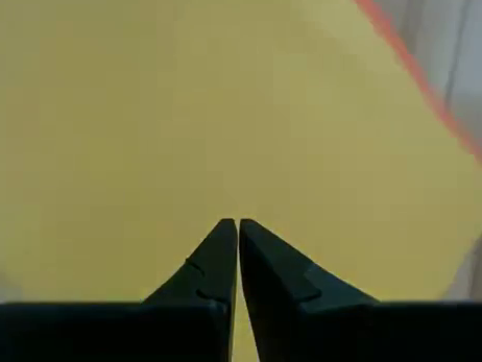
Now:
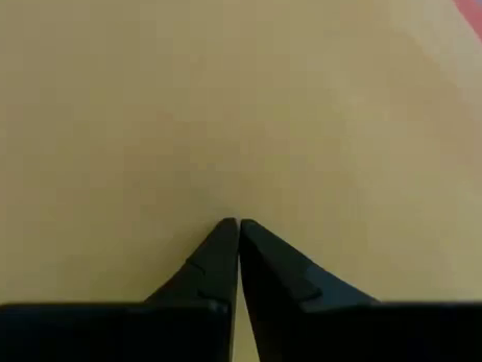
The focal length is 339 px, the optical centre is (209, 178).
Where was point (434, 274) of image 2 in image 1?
[317, 182]
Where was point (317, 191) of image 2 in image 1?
[233, 128]
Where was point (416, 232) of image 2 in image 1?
[303, 154]
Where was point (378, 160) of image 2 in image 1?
[274, 107]
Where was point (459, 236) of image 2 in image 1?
[334, 157]
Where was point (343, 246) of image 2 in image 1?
[253, 163]
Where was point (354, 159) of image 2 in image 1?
[257, 106]
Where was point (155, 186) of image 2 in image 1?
[126, 126]
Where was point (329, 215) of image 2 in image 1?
[242, 143]
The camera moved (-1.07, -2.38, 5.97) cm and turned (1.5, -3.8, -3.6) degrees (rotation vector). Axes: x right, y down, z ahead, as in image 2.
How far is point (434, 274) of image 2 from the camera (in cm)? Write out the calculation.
Match in image 1: (317, 182)
Lens distortion: small
Without the rotation = (317, 182) rotated by (-1.5, 3.8, 3.6) degrees = (342, 199)
Shift in x = 342 - 434 = -92 px
Pixels from centre = 342 - 209 = 133 px
Depth = (focal length * move right - pixels from centre * move ahead) / shift = (339 * (-1.07) - 133 * 5.97) / (-92) = (-362.73 - 794.01) / (-92) = -1156.74 / (-92) = 12.6 cm
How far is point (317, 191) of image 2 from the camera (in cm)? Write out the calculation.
Match in image 1: (233, 128)
Lens distortion: small
Without the rotation = (233, 128) rotated by (-1.5, 3.8, 3.6) degrees = (258, 139)
Shift in x = 258 - 317 = -59 px
Pixels from centre = 258 - 209 = 49 px
Depth = (focal length * move right - pixels from centre * move ahead) / shift = (339 * (-1.07) - 49 * 5.97) / (-59) = (-362.73 - 292.53) / (-59) = -655.26 / (-59) = 11.1 cm
